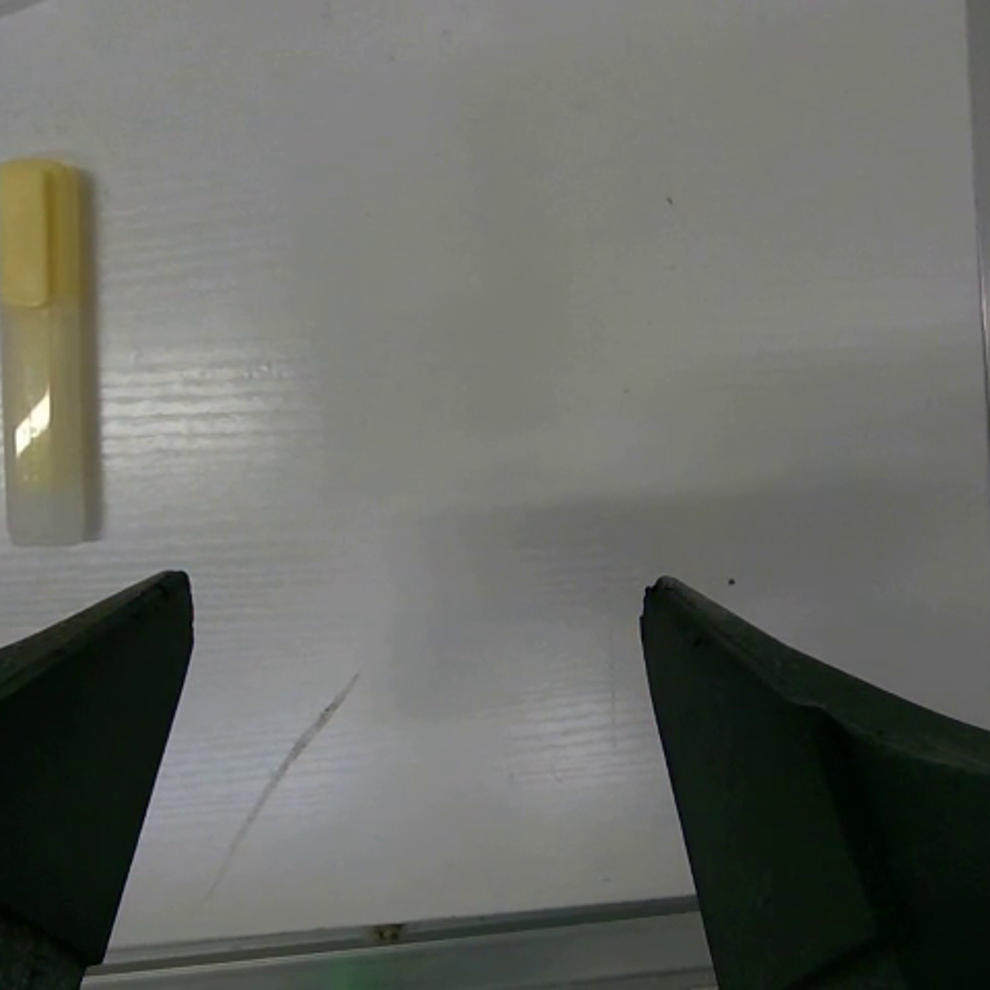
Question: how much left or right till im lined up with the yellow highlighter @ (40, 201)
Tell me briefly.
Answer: From here, 11.6 cm left.

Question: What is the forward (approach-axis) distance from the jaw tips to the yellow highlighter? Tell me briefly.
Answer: About 13.7 cm along the axis.

